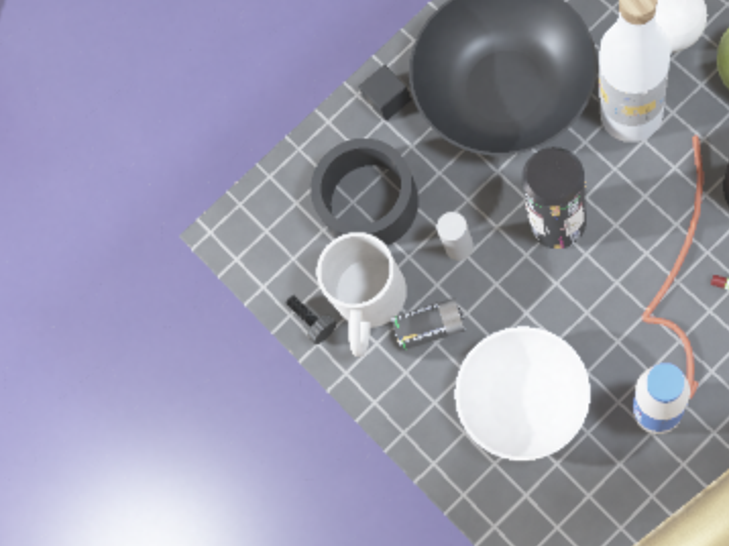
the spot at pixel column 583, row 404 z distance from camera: 1.10 metres
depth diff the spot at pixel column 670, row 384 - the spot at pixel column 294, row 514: -1.12 metres
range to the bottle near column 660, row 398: 0.98 metres
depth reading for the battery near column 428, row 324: 1.14 metres
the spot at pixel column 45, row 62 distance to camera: 2.42 metres
